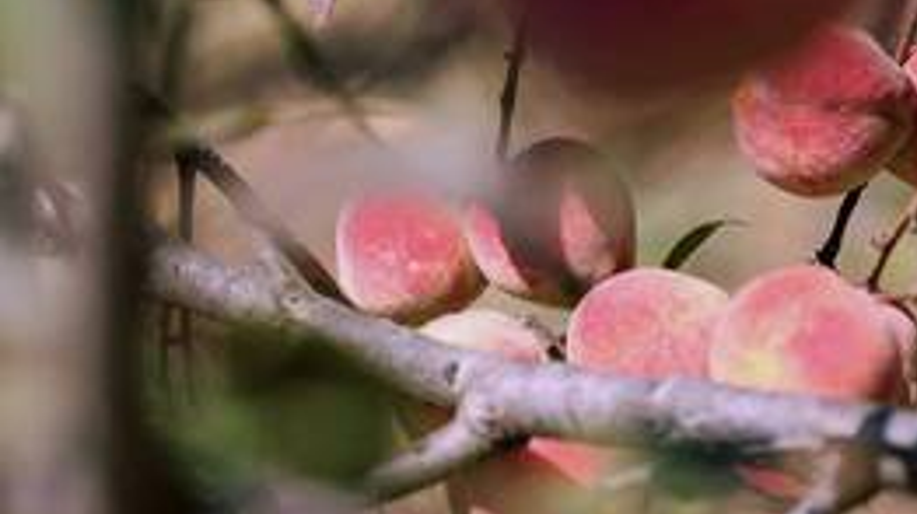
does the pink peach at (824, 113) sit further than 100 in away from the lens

No.

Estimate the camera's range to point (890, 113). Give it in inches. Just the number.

43.8

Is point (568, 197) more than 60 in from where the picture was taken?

No.

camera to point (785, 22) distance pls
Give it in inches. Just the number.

31.3

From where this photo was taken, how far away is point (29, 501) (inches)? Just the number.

27.8

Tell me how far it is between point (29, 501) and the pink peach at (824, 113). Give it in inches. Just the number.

16.1

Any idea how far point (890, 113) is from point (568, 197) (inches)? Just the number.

3.8

